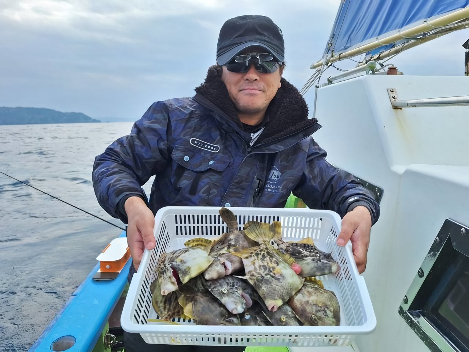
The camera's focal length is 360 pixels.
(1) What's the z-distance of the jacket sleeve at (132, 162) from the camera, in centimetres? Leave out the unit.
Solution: 93.6
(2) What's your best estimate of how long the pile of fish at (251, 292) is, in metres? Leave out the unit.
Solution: 0.360
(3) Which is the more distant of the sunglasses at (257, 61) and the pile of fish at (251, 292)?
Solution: sunglasses
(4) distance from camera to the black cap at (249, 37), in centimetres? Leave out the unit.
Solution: 96.2
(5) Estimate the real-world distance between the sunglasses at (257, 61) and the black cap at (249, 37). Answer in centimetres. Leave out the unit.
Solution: 6.6
